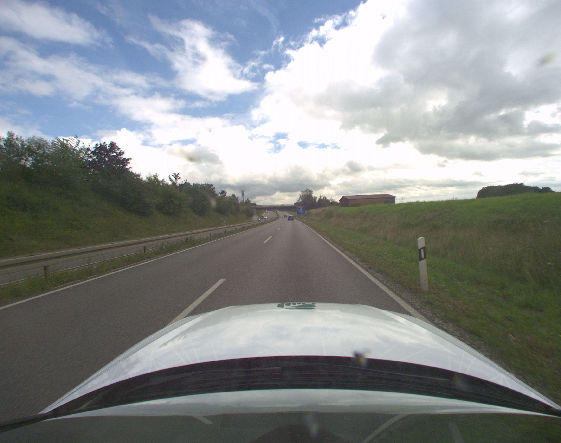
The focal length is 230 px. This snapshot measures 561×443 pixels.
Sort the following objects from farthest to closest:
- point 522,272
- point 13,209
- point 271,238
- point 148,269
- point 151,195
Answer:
point 151,195 → point 13,209 → point 271,238 → point 148,269 → point 522,272

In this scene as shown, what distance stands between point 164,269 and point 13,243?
18.4 meters

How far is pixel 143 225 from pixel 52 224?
38.4ft

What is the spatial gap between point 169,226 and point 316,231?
27.1 meters

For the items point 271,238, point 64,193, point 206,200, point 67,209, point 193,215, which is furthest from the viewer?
point 206,200

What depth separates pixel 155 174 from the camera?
1918 inches

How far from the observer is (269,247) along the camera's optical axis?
37.2 feet

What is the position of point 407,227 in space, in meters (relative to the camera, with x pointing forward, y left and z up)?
(14.16, -7.93, -0.37)

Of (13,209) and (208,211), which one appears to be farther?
(208,211)

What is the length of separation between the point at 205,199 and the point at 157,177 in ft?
46.1

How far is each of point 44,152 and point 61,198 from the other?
4.86m

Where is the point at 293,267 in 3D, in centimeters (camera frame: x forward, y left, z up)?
(695, -39, -133)

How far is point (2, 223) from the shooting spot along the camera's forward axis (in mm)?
18812

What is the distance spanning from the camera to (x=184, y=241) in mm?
14841

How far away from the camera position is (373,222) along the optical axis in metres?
20.3

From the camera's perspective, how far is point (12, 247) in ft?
57.2

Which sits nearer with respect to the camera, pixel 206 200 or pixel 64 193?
pixel 64 193

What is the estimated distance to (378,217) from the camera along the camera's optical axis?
2051 cm

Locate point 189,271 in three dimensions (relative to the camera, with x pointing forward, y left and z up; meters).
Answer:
(6.93, 2.61, -1.42)

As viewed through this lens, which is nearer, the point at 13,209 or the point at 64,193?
the point at 13,209

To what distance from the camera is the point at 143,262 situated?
8.66 meters

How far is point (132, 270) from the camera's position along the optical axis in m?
7.40

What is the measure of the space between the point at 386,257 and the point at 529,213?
202 inches
